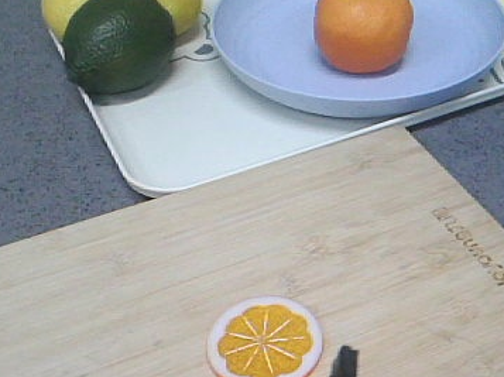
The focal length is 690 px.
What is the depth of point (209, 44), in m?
0.57
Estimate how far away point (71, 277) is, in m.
0.38
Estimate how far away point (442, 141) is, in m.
0.48
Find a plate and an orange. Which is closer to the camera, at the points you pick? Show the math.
Plate: at (261, 19), depth ≈ 59.2 cm
Orange: at (362, 19), depth ≈ 48.6 cm
Depths: 48.6 < 59.2
Answer: orange
